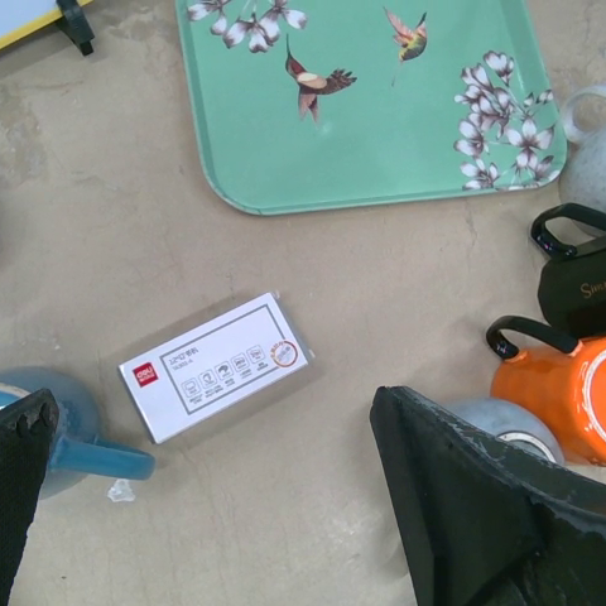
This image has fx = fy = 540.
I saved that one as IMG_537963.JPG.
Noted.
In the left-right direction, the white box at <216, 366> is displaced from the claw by 1.6 cm to the left.
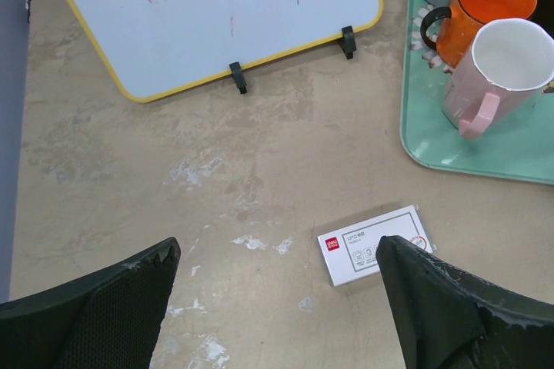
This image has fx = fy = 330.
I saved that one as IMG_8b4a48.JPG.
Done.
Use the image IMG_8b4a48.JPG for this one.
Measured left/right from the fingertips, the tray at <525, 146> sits 28.4 cm to the right.
